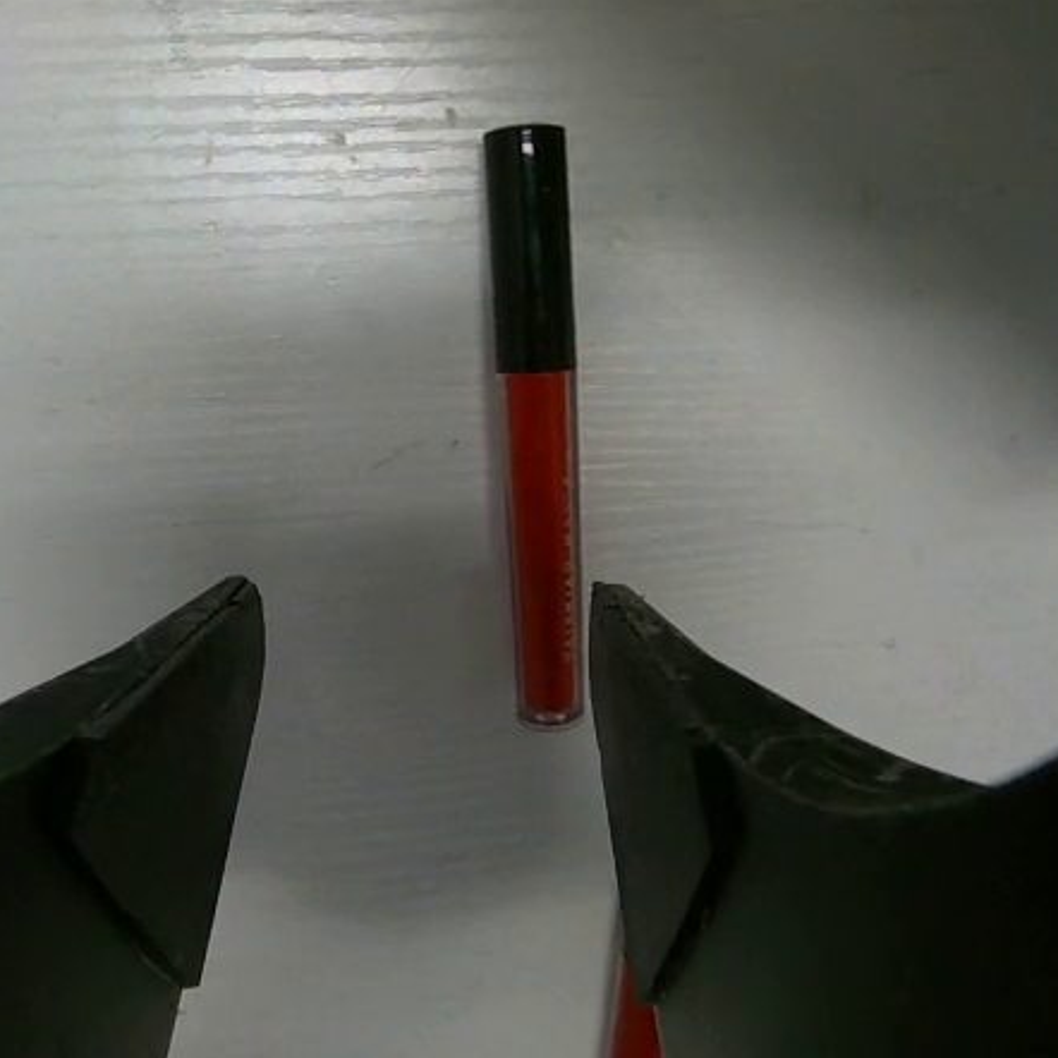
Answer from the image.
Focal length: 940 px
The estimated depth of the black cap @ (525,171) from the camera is 15 cm.
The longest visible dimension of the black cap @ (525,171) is 4 cm.
